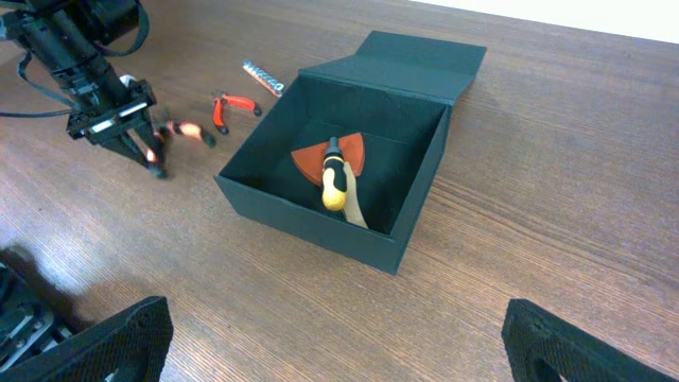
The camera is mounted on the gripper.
The Euclidean distance from the gripper fingertips to the black-and-yellow stubby screwdriver is 30.5 cm.
